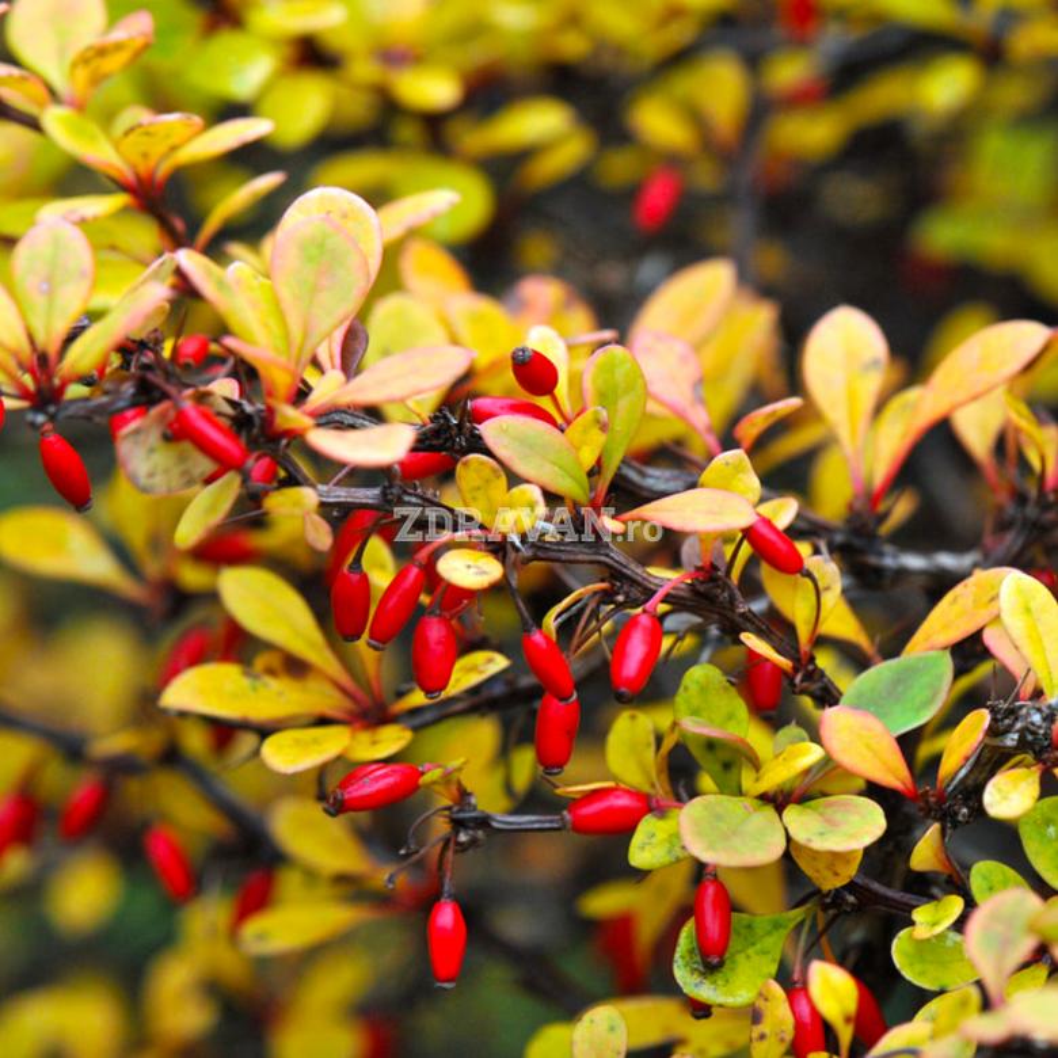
The orange-tinged leaf at (x=847, y=376): less than 10cm from camera? Reply YES or NO. NO.
Can you tell me whether the green leaf at (x=316, y=281) or the yellow leaf at (x=252, y=695) is closer to the camera? green leaf
At what distance from the camera does the red berry at (x=373, y=787) appear? In centimetres, please. Leave out the unit. 20.1
how far away is the point at (x=1026, y=745) from the camera in this shot
In centimetres, please. Leave out the unit. 18.9
Need the farther of the point at (x=1000, y=552) and the point at (x=594, y=387) from the camera. point at (x=1000, y=552)
Guess how far the point at (x=536, y=309) is from the lens. In centimetres, please. Leave out the unit. 25.9
